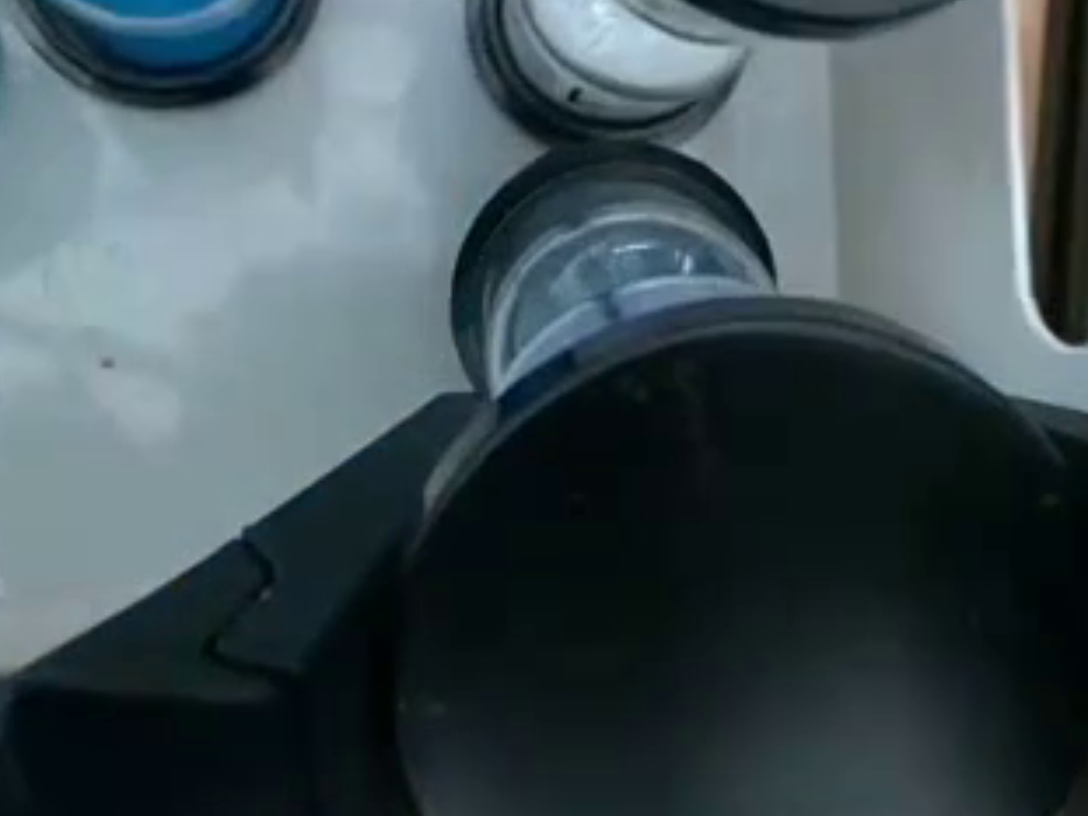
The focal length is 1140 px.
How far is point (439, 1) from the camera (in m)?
0.183
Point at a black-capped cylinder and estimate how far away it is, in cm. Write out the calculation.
Pixel: (722, 586)
Endpoints: (421, 514), (1068, 514)
Size in the image = 1068 - 421 = 647 px
Physical size ≈ 4.2 cm
Distance from the camera = focal length × physical size / size in the image = 1140 × 4.2 / 647 = 7.4 cm
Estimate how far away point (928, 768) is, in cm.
7.5
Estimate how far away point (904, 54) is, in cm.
17.9
